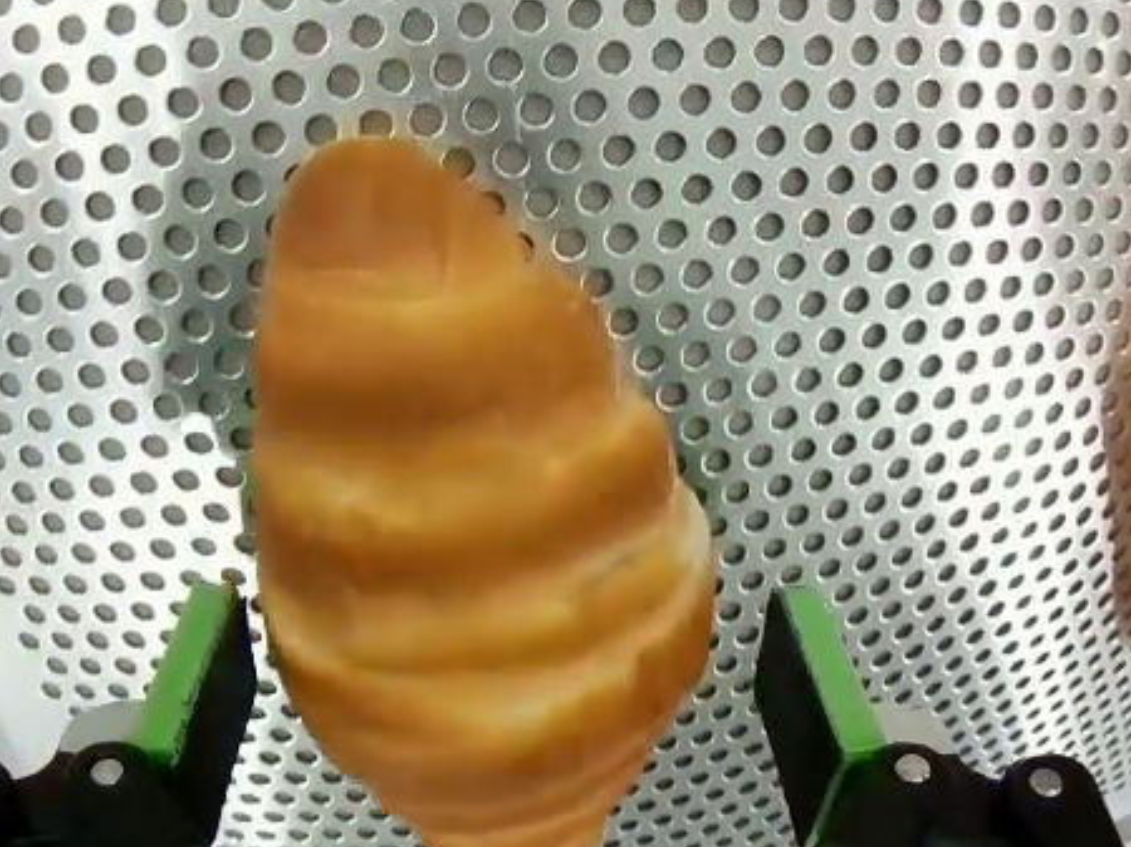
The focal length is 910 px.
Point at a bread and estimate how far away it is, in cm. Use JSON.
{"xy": [488, 564], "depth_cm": 11.1}
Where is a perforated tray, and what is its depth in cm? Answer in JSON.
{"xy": [880, 54], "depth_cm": 13.2}
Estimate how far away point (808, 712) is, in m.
0.11
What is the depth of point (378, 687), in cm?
11.4
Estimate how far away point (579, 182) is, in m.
0.14
